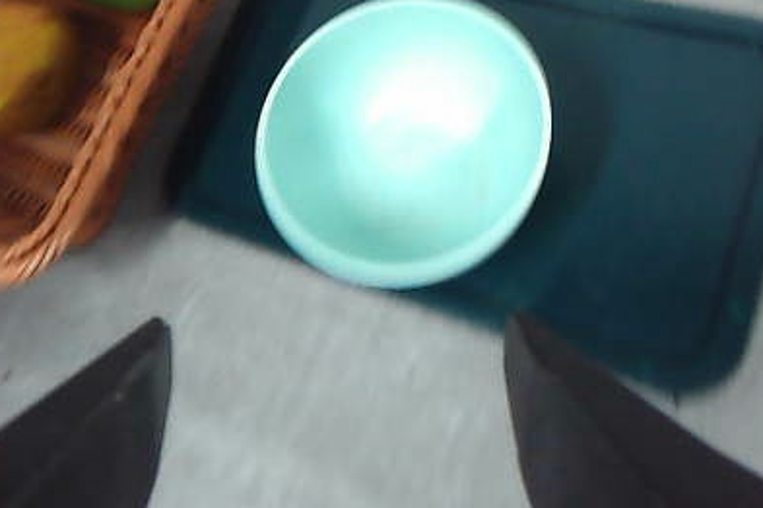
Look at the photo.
The gripper's remaining advance to be level with the bowl at (402, 142) is 270 mm.
To bring the tool in line with the tray at (639, 249), nudge it right.
The bowl at (402, 142) lies to the gripper's right.
In the pointing direction, the distance still to close between the jaws and the tray at (639, 249) is 214 mm.
